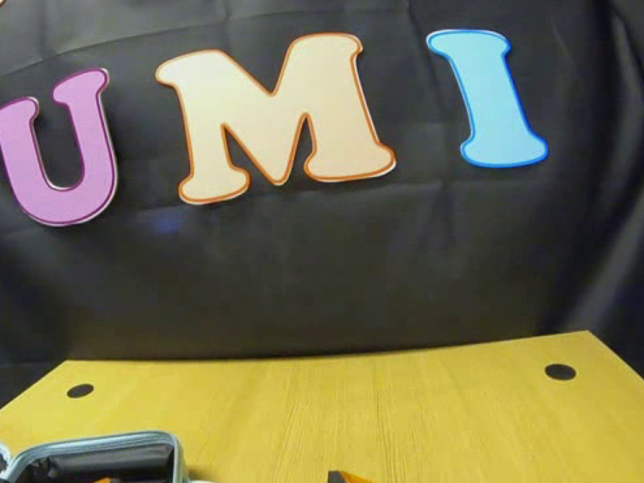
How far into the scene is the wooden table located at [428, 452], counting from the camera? 0.476 m
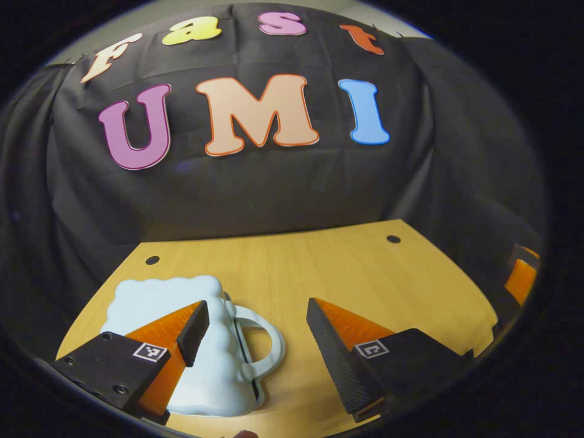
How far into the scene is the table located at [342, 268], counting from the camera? 0.511 m
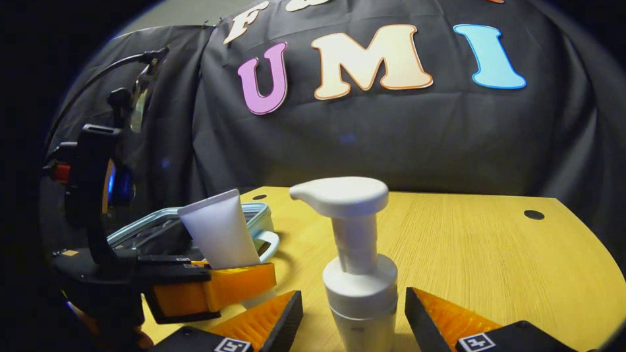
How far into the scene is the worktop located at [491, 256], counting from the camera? 0.231 m
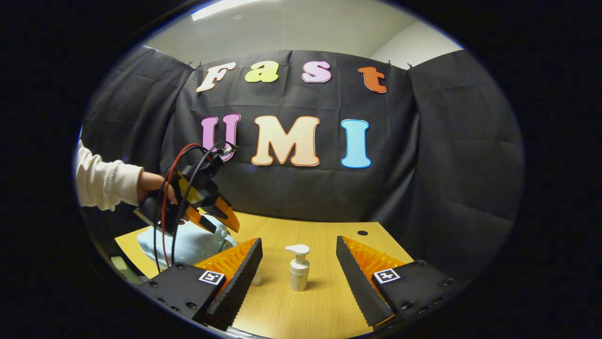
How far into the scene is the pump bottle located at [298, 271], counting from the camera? 0.292 m
